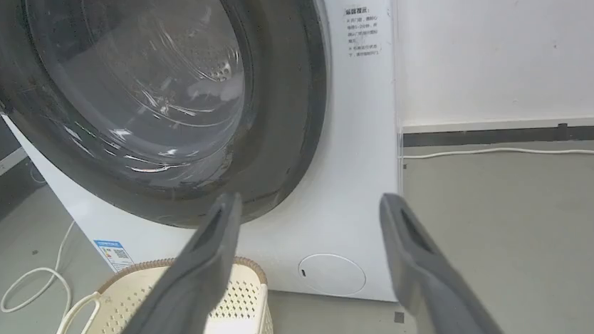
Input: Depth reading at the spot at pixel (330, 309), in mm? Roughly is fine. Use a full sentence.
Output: The image puts the spot at pixel (330, 309) at a depth of 634 mm.
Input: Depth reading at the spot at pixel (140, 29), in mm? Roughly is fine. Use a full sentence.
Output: The image puts the spot at pixel (140, 29) at a depth of 465 mm.
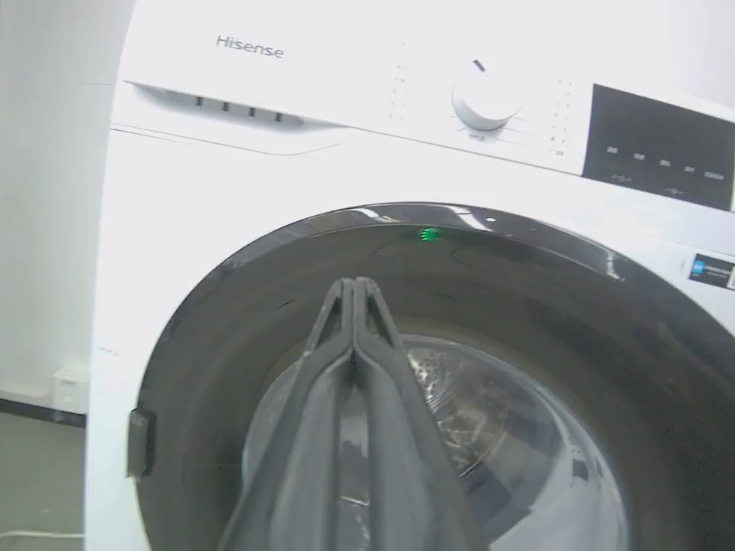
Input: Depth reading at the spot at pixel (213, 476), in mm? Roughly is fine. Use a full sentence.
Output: The image puts the spot at pixel (213, 476) at a depth of 342 mm.
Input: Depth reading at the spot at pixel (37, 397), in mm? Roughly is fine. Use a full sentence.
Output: The image puts the spot at pixel (37, 397) at a depth of 932 mm.
